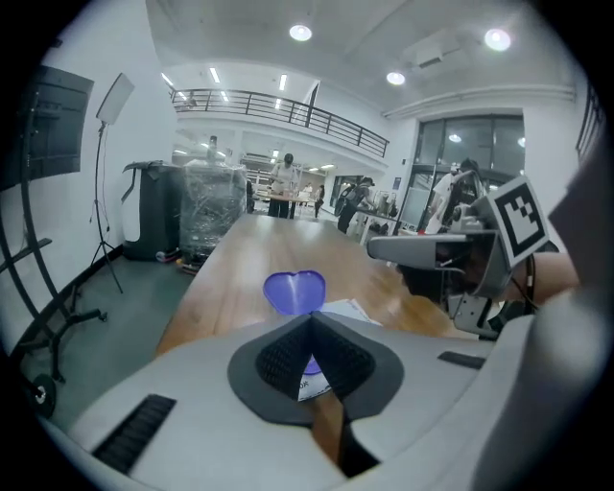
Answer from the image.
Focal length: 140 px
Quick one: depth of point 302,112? 3.67 m
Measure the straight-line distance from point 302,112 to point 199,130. 3.21 m
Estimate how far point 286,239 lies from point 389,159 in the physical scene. 6.44 m
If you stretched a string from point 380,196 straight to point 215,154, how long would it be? 5.77 m
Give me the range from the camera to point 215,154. 1.07 m
